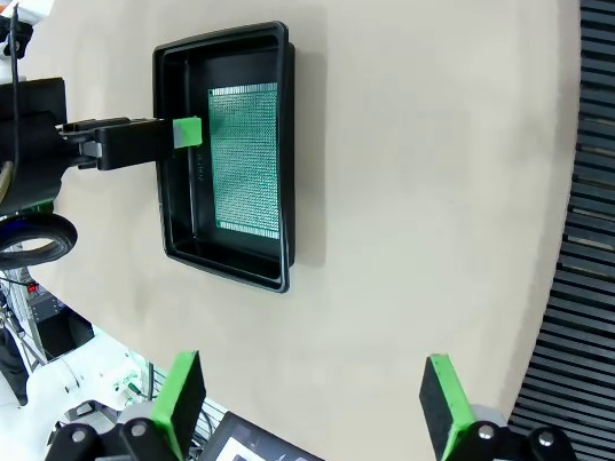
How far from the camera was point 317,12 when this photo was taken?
252mm

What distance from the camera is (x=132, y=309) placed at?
1.637ft

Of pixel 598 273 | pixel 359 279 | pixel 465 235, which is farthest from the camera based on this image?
pixel 359 279

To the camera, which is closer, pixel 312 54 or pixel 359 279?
pixel 312 54

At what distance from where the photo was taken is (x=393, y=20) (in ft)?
0.744

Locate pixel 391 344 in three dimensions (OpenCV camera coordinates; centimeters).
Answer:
(6.2, 8.4, 28.8)

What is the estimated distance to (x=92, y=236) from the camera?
1.684 feet

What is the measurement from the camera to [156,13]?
1.111ft

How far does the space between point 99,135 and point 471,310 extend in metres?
0.267

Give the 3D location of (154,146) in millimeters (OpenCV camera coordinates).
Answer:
(-109, -60, 274)

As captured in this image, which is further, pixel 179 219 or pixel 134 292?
pixel 134 292

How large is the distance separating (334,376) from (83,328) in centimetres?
225.1

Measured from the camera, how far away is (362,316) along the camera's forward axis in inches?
11.68

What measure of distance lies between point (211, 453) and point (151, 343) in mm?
273

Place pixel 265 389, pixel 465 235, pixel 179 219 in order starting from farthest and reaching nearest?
pixel 265 389 → pixel 179 219 → pixel 465 235

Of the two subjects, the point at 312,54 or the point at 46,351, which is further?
the point at 46,351

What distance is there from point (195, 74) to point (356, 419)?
0.329 m

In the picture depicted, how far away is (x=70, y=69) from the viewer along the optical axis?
455 mm

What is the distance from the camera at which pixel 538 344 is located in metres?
0.206

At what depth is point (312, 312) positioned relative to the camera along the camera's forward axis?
32.3 cm

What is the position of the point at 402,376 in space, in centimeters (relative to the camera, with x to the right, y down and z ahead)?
(7.2, 11.0, 29.0)

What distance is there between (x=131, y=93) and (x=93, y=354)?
2.106 ft

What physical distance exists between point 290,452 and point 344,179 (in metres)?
0.502
